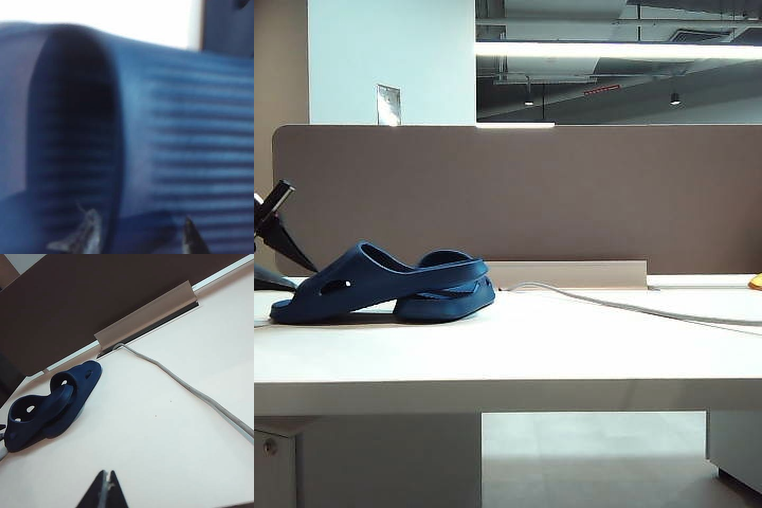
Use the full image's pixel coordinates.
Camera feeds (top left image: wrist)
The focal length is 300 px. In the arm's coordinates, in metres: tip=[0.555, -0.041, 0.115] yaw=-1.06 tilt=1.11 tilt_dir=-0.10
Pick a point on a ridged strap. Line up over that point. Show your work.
Ridged strap: at (217, 135)
Where the gripper would land: (137, 228)
Offset right in the picture ≈ 0.022 m
Offset up in the picture ≈ 0.033 m
Picture right, in the arm's axes = (cos(yaw), sin(yaw)) = (cos(-1.06), sin(-1.06)) = (0.489, -0.872)
Picture up, in the arm's axes = (-sin(yaw), cos(yaw)) = (0.872, 0.489)
Move = offset right × picture right + offset up × picture up = 0.022 × (0.489, -0.872) + 0.033 × (0.872, 0.489) = (0.040, -0.003) m
New position = tip + move = (0.555, -0.041) + (0.040, -0.003) = (0.595, -0.044) m
Length of the move = √(0.040² + (-0.003)²) = 0.040 m
Lined up before the move (within 0.02 m)? 0.040 ≥ 0.02, so no
